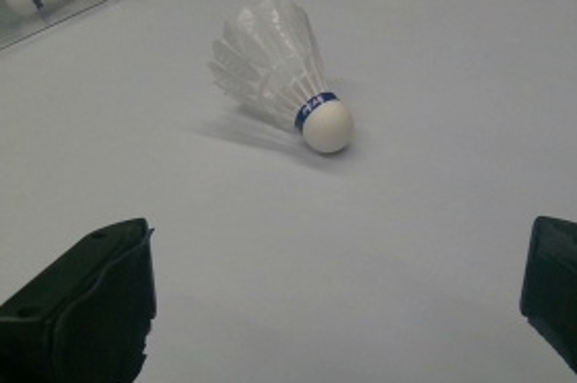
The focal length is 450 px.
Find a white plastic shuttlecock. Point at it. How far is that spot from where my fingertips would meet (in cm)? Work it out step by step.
Where the fingertips would meet: pixel (335, 236), depth ≈ 11.2 cm
White plastic shuttlecock: pixel (266, 66), depth ≈ 22.2 cm
Ahead = object depth - fingertip depth = 22.2 - 11.2 = 11.0 cm
Right of the fingertips ≈ -2.5 cm
Down from the fingertips ≈ -7.7 cm
Total distance = sqrt(ahead^2 + right^2 + down^2) = sqrt(11.0^2 + (-2.5)^2 + (-7.7)^2) = 13.7 cm
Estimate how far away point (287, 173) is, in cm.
21.7
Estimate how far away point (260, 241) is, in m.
0.19
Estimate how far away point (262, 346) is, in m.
0.15
